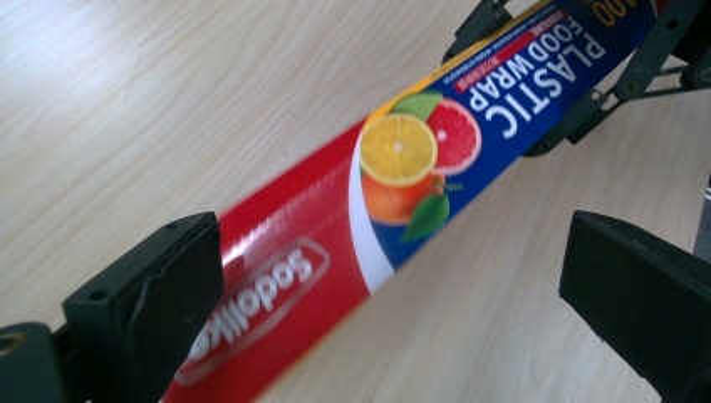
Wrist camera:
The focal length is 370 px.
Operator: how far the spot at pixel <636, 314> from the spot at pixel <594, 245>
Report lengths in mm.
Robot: 16 mm
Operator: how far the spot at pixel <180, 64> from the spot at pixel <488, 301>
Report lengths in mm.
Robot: 273 mm
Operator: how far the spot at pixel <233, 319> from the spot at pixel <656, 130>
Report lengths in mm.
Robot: 355 mm
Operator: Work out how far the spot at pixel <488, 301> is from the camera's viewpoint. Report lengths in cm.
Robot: 22.7 cm
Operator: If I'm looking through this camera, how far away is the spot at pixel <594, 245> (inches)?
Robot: 3.1 in
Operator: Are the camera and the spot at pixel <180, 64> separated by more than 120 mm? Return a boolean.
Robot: true
